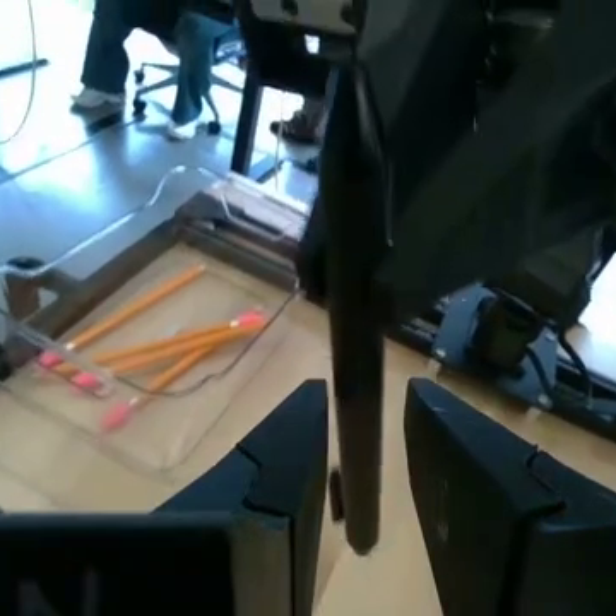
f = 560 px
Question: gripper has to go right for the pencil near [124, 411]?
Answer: no

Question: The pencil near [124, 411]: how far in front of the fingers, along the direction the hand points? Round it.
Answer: 29 cm

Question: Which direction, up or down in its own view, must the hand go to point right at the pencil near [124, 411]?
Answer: down

